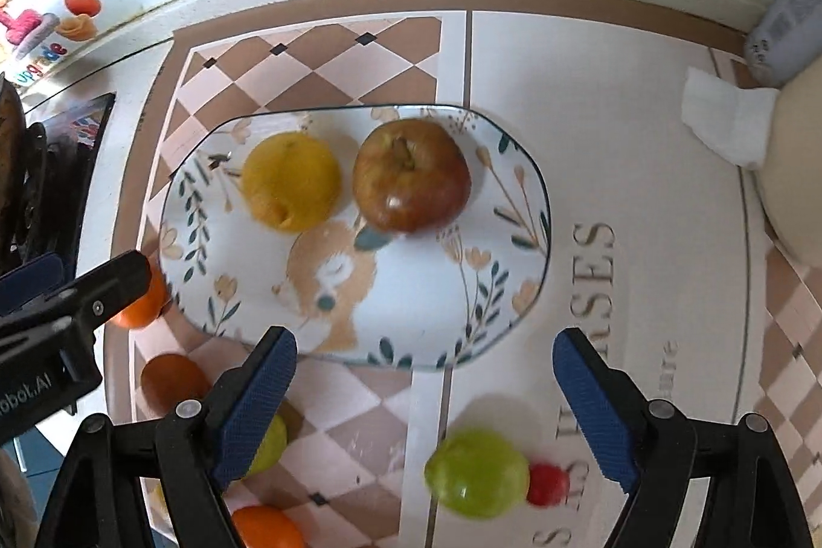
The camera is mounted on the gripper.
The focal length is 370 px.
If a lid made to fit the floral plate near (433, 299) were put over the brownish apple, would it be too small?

No.

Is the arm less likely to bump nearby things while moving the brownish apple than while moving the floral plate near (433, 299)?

Yes.

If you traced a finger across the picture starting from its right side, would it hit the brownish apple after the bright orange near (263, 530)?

No.

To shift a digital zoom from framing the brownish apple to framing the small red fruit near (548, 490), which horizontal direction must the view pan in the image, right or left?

Right.

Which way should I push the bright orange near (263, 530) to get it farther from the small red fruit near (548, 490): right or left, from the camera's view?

Left.

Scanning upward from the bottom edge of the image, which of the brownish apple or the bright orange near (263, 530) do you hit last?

The brownish apple.

